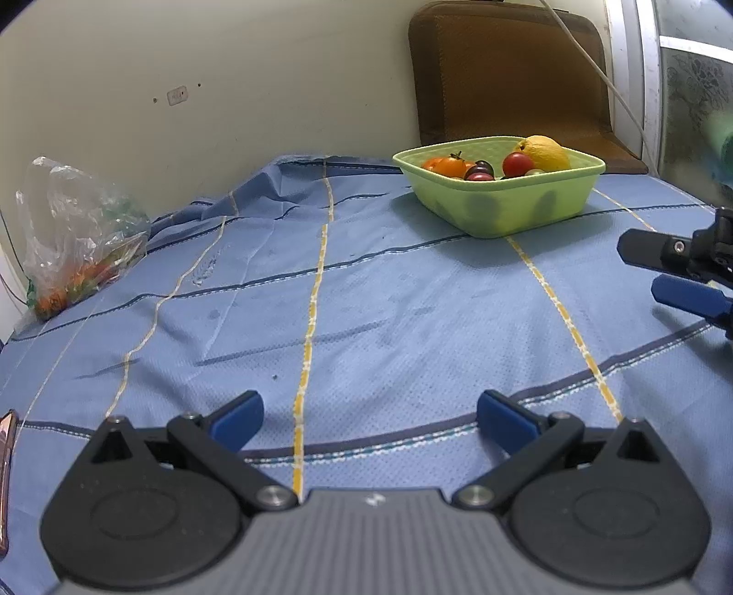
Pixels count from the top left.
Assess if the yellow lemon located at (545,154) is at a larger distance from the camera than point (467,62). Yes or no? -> No
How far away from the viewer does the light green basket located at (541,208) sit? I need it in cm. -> Somewhere near 24.0 centimetres.
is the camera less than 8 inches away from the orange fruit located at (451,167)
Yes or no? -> No
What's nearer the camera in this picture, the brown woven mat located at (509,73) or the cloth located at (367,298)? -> Closer: the cloth
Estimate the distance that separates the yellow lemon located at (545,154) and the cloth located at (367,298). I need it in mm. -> Estimated: 212 millimetres.
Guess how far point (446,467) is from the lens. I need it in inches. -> Looks like 5.0 inches.
